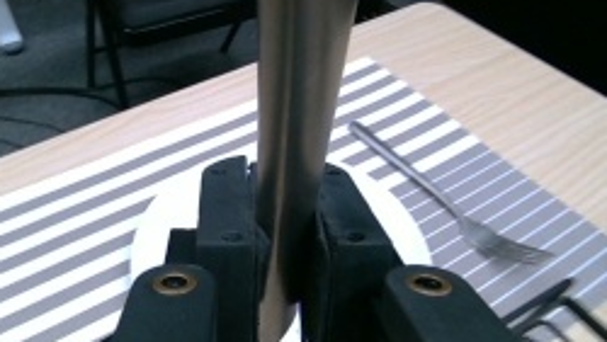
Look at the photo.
What's the range from the camera to the long steel table knife near (304, 69) in centimetres? Roughly is fine.
Answer: 6 centimetres
how far away is the long steel table knife near (304, 69) from the point at (27, 158)
Measure in centimetres. Roughly is fine.
Answer: 42 centimetres
I'm wondering how far the point at (382, 195) is from the point at (190, 122). Measure in centimetres. Roughly is fine.
Answer: 18 centimetres
From the camera, how far is the point at (190, 122) in centimetres? Roughly is fine.
Answer: 46 centimetres
